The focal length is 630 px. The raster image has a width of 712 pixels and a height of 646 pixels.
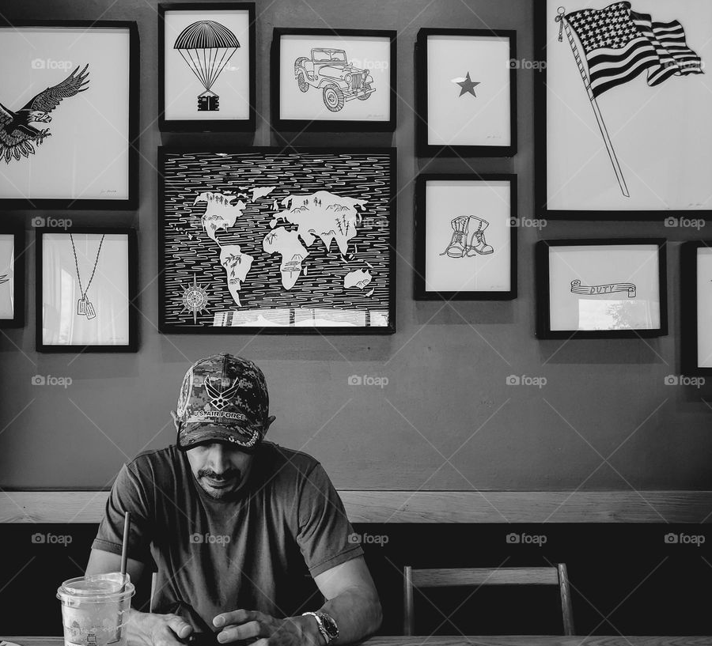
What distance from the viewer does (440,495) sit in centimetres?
209

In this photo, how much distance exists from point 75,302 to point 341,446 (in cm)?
100

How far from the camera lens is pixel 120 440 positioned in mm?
2116

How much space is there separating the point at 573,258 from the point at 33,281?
182 cm

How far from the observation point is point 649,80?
2.19 m

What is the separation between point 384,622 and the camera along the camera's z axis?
2.09m

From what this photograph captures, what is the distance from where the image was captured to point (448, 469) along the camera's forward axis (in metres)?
2.14

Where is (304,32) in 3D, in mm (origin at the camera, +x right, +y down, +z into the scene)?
(-172, -960, 2109)

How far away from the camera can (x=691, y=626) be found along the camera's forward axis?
83.5 inches

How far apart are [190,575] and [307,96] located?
4.95 feet

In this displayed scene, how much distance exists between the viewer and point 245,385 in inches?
57.6

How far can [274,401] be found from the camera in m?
2.13

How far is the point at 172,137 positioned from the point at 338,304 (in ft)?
2.58

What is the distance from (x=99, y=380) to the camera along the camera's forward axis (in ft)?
6.96

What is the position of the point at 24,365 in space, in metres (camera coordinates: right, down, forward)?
(-1.11, 0.14, 2.11)

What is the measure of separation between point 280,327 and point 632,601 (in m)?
1.49

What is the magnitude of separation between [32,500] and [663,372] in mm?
2150

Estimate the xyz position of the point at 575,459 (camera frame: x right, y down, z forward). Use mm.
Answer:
(748, 467, 2160)
